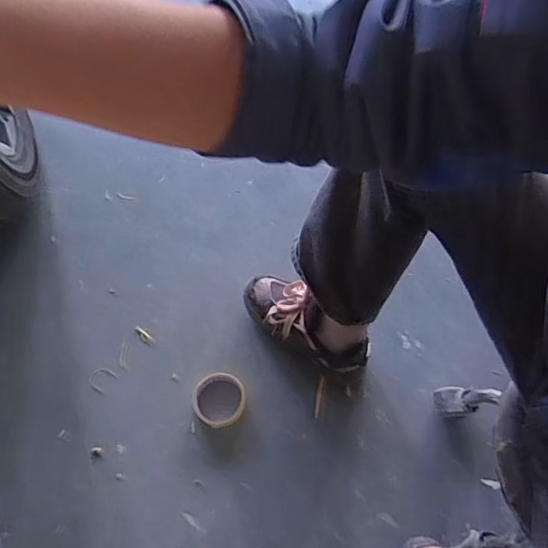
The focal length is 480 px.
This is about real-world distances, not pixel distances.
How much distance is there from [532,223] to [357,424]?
1.505 feet

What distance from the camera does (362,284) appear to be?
677 millimetres

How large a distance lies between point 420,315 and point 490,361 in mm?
144

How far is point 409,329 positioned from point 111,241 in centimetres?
61.6

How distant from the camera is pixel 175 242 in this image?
985mm

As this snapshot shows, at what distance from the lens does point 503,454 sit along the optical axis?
611mm

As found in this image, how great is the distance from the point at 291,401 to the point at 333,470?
0.129 meters

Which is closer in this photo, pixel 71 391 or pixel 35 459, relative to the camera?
pixel 35 459

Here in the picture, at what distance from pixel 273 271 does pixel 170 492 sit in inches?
16.71

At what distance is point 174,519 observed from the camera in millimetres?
740

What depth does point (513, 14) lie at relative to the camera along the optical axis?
227mm

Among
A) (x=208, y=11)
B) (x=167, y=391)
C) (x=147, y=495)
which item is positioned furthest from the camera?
(x=167, y=391)

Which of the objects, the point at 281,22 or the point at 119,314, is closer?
the point at 281,22

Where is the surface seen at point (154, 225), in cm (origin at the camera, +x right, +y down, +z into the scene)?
(-24.9, -10.1, 99.3)

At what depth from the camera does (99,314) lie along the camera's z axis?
91.8 cm

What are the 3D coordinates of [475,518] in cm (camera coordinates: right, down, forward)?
(31.2, 37.9, 74.0)

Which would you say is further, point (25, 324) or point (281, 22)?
point (25, 324)

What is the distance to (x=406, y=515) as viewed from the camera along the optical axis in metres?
0.745

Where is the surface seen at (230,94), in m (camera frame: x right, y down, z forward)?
(-0.024, -0.101, 0.269)

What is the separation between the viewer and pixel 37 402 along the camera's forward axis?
817mm

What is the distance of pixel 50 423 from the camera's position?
0.804 metres

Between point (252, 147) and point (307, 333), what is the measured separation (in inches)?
20.04

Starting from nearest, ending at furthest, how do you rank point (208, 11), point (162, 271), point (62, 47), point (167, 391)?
point (62, 47) → point (208, 11) → point (167, 391) → point (162, 271)
